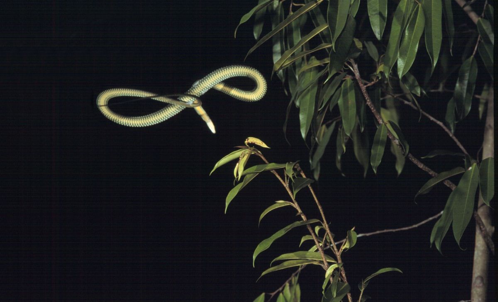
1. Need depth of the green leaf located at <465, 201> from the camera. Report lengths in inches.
Its depth is about 39.3 inches.
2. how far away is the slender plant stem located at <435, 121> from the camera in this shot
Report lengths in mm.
It's 1159 millimeters away.
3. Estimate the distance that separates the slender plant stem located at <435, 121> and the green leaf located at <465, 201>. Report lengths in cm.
Around 20.6 centimeters, point to point.
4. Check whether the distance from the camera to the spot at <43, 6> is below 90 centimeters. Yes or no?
no
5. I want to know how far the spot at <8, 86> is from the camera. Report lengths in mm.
Somewhere near 1333 millimeters.
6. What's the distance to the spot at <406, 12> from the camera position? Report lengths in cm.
I'd say 95.1 centimeters.
